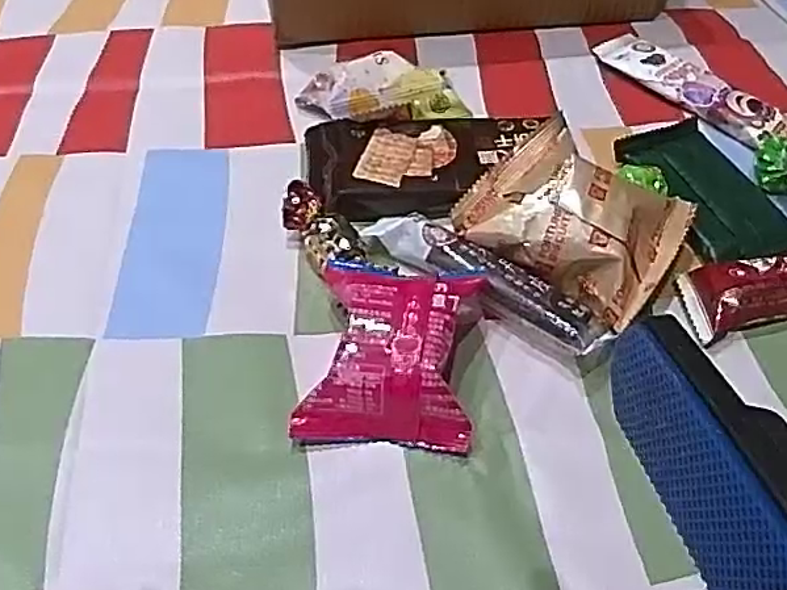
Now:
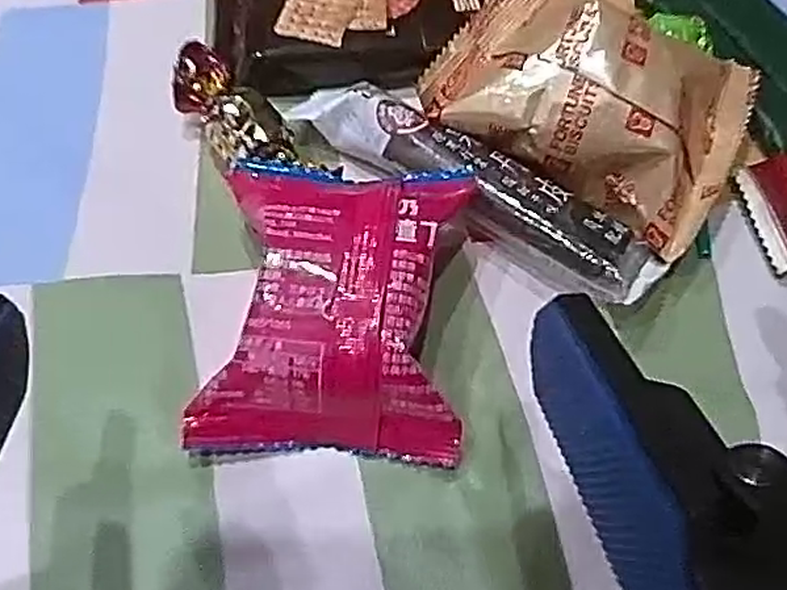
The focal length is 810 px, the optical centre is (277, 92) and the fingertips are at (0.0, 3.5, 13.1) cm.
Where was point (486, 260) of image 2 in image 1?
[494, 331]
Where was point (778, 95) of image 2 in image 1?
[716, 222]
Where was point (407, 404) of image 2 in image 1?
[437, 409]
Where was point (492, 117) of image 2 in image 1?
[500, 236]
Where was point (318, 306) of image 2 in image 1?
[381, 344]
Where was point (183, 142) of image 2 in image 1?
[287, 250]
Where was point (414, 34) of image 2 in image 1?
[450, 180]
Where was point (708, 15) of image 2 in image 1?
[668, 165]
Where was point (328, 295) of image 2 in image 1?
[388, 338]
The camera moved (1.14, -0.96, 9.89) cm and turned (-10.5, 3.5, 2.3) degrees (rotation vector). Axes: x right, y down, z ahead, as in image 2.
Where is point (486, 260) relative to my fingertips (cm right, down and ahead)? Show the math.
Match in image 1: (494, 331)
Lens distortion: too large to triangulate
Estimated depth: about 19.1 cm
Right of the camera: about 5.1 cm
Down from the camera: about 4.1 cm
From the fingertips = (right, down, depth) - fingertips = (5.1, 4.1, 19.1) - (0.0, 3.5, 13.1) = (5.1, 0.6, 6.0) cm
If I closed now, would that point be between the fingertips? no
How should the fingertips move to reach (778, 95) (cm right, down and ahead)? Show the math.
Match in image 1: (716, 222)
Lens distortion: large, but it has little effect on this depth
Corrected for the turn = (716, 222) rotated by (10.5, -3.5, -2.3) degrees = (652, 55)
Shift in x = 652 - 778 = -126 px
Pixels from centre = 652 - 277 = 375 px
Depth = (focal length * move right - pixels from centre * move ahead) / shift = (810 * 1.14 - 375 * 9.89) / (-126) = (923.4 - 3708.75) / (-126) = -2785.35 / (-126) = 22.1 cm
Right of the camera: about 15.9 cm
Down from the camera: about 0.1 cm
From the fingertips = (right, down, depth) - fingertips = (15.9, 0.1, 22.1) - (0.0, 3.5, 13.1) = (15.9, -3.4, 9.0) cm
If I closed now, would that point be between the fingertips? no
